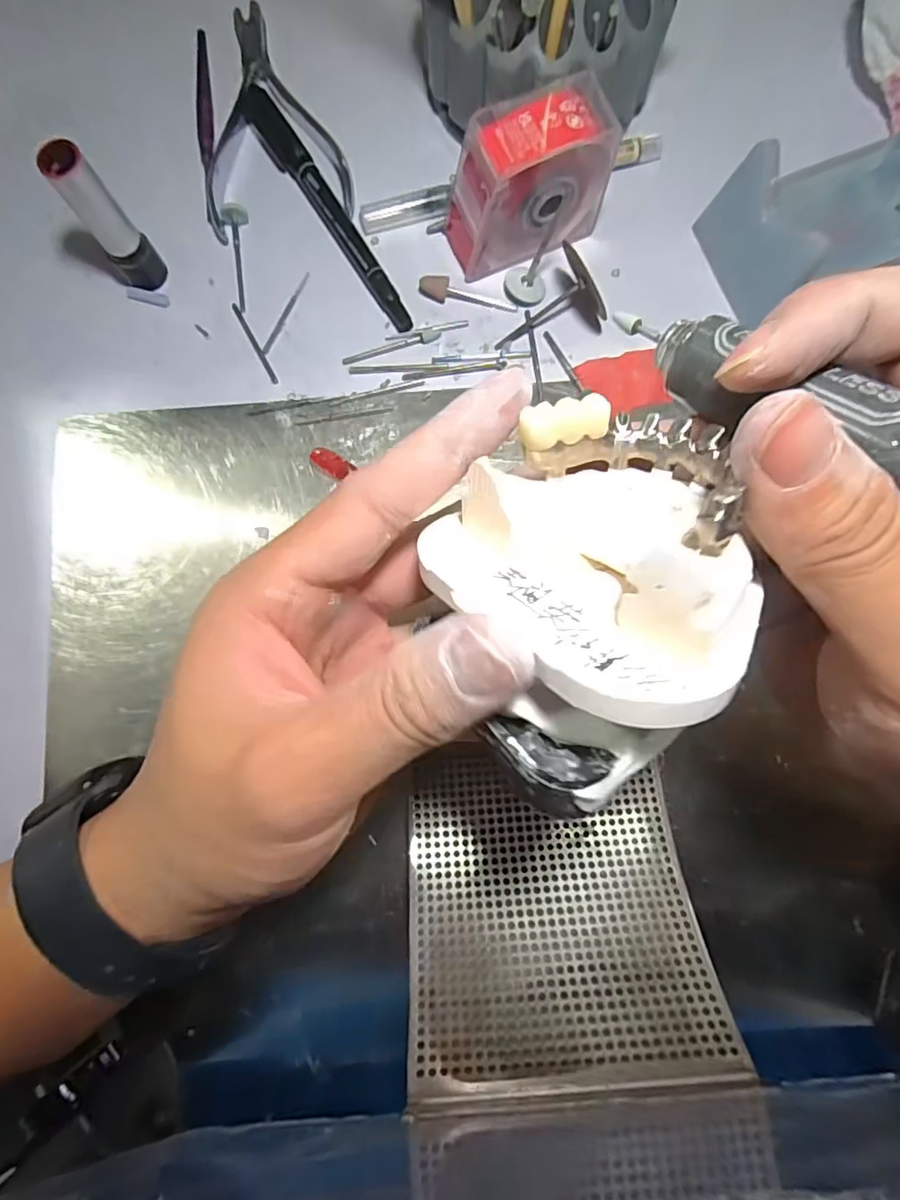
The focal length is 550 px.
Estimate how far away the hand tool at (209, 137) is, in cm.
26.2
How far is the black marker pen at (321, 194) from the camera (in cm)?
25.4
